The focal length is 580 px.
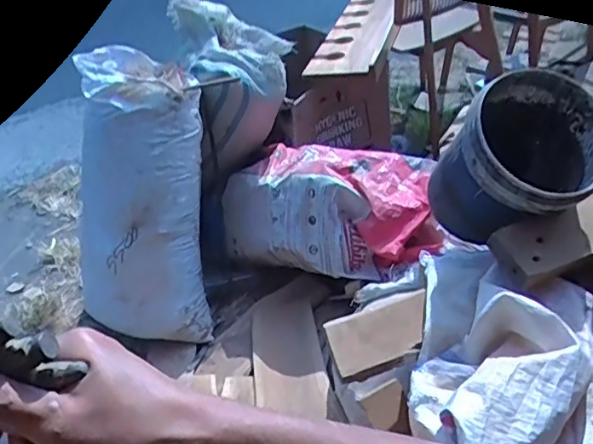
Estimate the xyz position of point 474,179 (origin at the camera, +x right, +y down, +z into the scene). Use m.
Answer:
(0.388, -0.094, 1.258)

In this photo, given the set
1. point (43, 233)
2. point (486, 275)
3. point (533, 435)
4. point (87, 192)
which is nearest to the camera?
point (533, 435)

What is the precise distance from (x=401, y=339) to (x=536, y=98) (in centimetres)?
67.6

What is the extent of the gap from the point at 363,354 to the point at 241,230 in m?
0.748

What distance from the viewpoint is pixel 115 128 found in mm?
1487

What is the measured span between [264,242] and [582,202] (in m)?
0.909

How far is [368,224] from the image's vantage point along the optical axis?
1.603 m

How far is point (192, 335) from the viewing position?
1.664 metres

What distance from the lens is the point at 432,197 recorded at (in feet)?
5.078

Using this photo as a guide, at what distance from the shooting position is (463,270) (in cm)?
125.2

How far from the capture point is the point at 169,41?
5.834ft

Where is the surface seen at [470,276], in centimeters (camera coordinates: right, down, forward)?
(37.4, 11.6, 123.4)

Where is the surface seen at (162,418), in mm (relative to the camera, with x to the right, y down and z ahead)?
(-74, 108, 318)

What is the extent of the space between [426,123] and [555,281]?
1.497 meters

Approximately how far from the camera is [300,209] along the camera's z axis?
1668 mm

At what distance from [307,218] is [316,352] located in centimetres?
38.2

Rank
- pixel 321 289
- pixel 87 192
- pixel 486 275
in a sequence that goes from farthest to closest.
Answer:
pixel 321 289 > pixel 87 192 > pixel 486 275

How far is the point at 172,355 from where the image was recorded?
167.4cm

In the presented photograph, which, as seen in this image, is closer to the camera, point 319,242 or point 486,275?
point 486,275

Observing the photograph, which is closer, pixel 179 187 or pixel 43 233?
pixel 179 187

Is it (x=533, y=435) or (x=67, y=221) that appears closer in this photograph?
(x=533, y=435)

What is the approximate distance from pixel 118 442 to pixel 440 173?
4.204ft

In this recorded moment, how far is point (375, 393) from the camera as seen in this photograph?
1204 millimetres
